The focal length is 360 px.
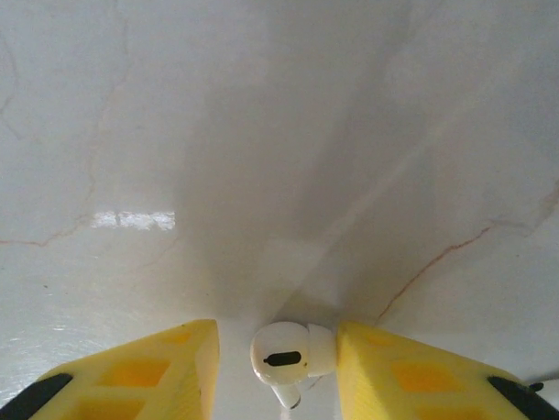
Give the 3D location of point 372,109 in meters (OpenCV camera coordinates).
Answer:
(0.017, -0.019, 0.067)

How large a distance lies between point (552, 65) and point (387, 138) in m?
0.029

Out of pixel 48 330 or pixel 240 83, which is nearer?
pixel 240 83

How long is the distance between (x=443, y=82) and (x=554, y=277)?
0.179 ft

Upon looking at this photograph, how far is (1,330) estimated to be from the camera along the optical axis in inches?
4.40

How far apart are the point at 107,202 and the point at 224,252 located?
3.0cm

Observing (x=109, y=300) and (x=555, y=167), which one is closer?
(x=555, y=167)

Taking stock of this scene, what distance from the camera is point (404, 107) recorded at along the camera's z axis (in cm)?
6.6

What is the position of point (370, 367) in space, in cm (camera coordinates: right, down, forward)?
(1.7, 2.9, 6.7)

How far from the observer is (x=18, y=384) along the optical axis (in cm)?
12.7

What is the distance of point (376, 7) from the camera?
59 mm

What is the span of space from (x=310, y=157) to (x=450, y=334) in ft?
0.204

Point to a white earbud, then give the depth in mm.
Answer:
[290, 354], 88 mm

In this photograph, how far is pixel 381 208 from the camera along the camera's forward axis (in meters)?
0.078

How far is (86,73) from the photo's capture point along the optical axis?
68 mm

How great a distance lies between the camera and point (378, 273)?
0.087m

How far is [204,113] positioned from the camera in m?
0.070

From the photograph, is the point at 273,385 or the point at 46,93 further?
the point at 273,385
